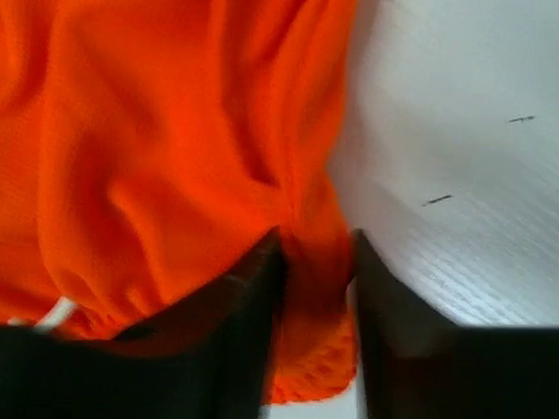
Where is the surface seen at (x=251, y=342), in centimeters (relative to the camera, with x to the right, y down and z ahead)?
(-0.5, 2.3, 9.4)

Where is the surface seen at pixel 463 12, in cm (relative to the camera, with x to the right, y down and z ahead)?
(5.3, -5.6, 13.9)

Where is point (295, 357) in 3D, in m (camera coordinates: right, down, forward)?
(0.005, 0.044, 0.157)

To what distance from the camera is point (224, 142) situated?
0.163 metres

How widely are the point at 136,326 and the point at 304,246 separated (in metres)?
0.069

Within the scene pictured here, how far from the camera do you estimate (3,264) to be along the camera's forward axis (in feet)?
0.670

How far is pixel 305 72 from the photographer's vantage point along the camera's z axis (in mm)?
146

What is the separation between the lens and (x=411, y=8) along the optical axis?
0.471 feet

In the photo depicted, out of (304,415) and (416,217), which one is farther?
(304,415)

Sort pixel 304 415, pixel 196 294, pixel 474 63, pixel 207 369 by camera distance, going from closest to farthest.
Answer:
pixel 207 369, pixel 196 294, pixel 474 63, pixel 304 415

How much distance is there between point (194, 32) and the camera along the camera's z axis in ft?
0.516

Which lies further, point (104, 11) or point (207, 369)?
point (104, 11)

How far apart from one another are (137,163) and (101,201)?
0.060 feet

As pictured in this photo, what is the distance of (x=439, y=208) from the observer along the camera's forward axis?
164mm

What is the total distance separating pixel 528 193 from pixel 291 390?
0.098 meters

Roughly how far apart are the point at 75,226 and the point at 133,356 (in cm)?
14.7

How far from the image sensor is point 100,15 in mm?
156

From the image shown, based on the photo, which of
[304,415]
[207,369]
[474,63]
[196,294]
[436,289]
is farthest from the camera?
[304,415]

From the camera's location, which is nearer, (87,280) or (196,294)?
(196,294)

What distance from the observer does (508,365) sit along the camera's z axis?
3.2 centimetres

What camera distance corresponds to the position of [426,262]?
173 mm
